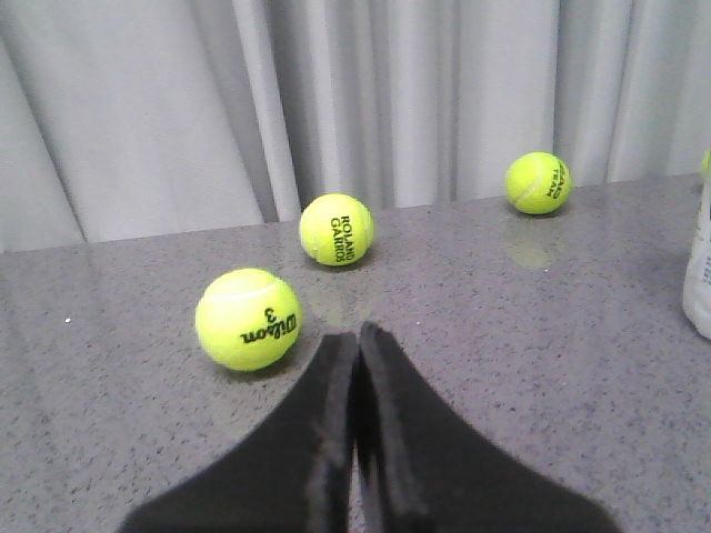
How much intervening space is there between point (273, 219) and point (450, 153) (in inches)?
9.01

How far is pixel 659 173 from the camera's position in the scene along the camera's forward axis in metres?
0.69

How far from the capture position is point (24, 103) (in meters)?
0.55

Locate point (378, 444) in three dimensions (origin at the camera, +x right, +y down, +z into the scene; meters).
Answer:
(0.003, 0.031, 0.084)

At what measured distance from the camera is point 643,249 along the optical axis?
1.627 ft

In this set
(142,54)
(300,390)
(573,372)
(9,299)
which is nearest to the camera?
(300,390)

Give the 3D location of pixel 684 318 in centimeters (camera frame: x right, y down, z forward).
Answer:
(23.2, 5.4, 38.9)

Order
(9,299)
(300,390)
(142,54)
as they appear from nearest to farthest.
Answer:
(300,390), (9,299), (142,54)

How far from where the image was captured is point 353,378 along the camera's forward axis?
0.10 metres

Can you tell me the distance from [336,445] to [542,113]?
62.2cm

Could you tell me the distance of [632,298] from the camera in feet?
1.38

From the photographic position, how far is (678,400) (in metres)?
0.32

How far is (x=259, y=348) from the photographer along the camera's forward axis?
34.3 centimetres

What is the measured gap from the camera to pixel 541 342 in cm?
37.6

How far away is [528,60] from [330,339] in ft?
1.88

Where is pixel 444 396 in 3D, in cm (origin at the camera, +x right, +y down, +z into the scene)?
(5.4, 9.5, 33.3)

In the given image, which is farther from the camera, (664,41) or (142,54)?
(664,41)

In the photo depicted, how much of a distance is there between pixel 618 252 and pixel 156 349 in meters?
0.40

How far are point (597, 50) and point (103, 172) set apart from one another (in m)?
0.56

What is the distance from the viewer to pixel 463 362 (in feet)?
1.19

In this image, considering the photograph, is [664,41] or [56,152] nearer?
[56,152]

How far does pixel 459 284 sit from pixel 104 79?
40.5 cm
